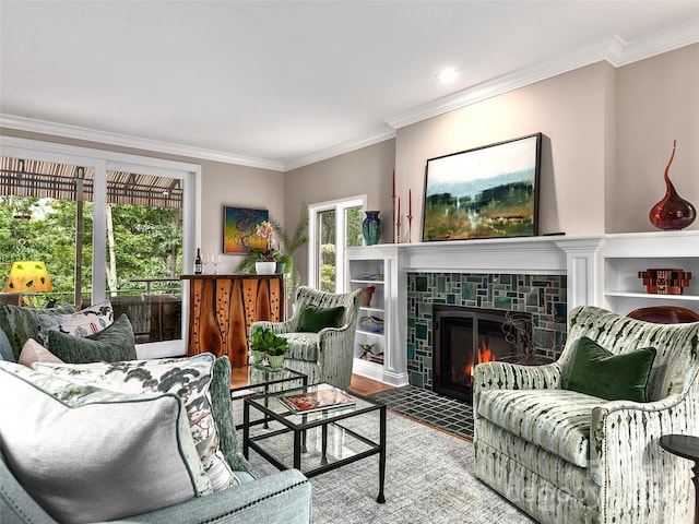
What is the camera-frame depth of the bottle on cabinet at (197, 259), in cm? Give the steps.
Opposite edges: (198, 247), (197, 274)
Physical span across the view ≈ 31.7 cm
Span in pixels = √((198 - 197)² + (274 - 247)²) = 27 px
Focal length ≈ 450 px
Depth = focal length × physical span / span in pixels = 450 × 31.7 / 27 = 528.3 cm
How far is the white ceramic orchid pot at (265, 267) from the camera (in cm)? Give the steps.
Opposite edges: (254, 268), (276, 268)
Physical span across the view ≈ 25.6 cm
Span in pixels = 276 - 254 = 22 px
Depth = focal length × physical span / span in pixels = 450 × 25.6 / 22 = 523.6 cm
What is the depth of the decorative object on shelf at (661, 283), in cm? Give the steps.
Opposite edges: (638, 277), (691, 279)
Physical span across the view ≈ 31.6 cm
Span in pixels = √((691 - 638)² + (279 - 277)²) = 53 px
Depth = focal length × physical span / span in pixels = 450 × 31.6 / 53 = 268.3 cm
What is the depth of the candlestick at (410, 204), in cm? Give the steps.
Opposite edges: (410, 188), (410, 217)
Physical span across the view ≈ 26.2 cm
Span in pixels = 217 - 188 = 29 px
Depth = focal length × physical span / span in pixels = 450 × 26.2 / 29 = 406.6 cm
